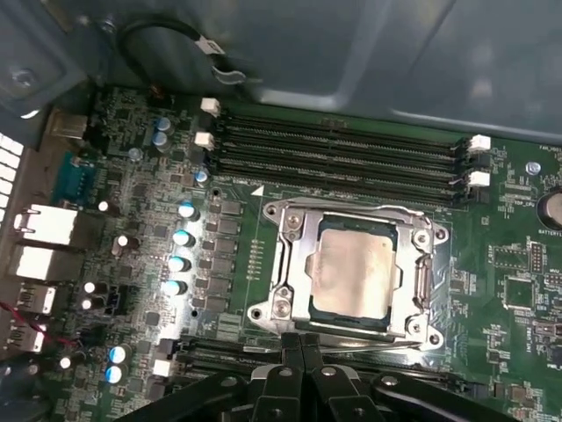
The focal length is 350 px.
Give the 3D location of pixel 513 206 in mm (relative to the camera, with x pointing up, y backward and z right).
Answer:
(5, -196, 133)

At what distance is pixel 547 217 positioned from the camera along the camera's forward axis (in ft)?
0.62

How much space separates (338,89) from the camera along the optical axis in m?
0.19

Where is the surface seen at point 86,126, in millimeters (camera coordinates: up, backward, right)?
(45, -176, -98)

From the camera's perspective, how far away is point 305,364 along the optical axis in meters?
0.12

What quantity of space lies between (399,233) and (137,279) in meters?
0.14

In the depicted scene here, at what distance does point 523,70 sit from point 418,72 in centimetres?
4.3

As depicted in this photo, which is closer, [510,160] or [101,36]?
[101,36]

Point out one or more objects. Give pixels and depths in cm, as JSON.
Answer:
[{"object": "thin metal lever rod", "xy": [374, 349], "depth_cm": 17.8}, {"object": "cpu cover", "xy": [296, 255], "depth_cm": 18.3}]

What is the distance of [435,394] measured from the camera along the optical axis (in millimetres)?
98

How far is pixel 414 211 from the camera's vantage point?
0.624 feet

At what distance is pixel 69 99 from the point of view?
6.96 inches

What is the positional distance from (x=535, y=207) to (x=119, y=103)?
0.25 metres

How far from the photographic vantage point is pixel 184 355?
169 mm

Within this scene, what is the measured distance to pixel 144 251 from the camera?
0.616ft

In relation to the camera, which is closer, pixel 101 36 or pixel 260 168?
pixel 101 36

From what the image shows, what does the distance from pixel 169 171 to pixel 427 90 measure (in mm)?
143

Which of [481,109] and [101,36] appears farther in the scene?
[481,109]
